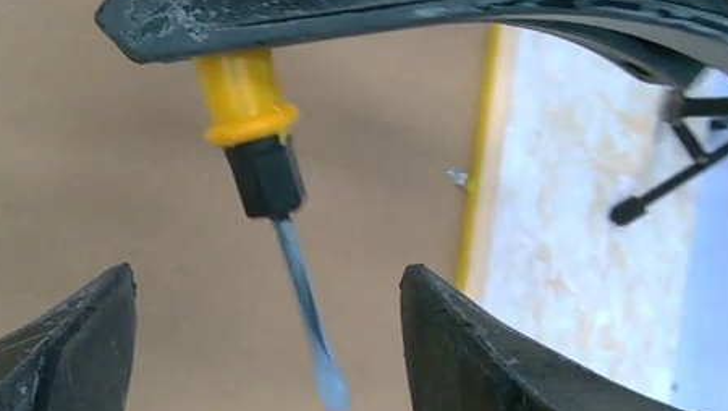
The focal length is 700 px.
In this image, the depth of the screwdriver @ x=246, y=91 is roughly 12.6 centimeters.
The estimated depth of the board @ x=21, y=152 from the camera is 25.7 centimeters.
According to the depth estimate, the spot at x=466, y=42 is 40.4 centimeters from the camera.
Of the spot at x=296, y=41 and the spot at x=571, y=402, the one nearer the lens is the spot at x=571, y=402.
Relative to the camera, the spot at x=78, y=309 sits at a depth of 11.1 centimeters.
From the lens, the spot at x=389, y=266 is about 37.9 centimeters away.
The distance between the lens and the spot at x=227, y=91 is 12.6 centimeters.
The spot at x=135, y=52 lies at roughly 11.6 centimeters from the camera.
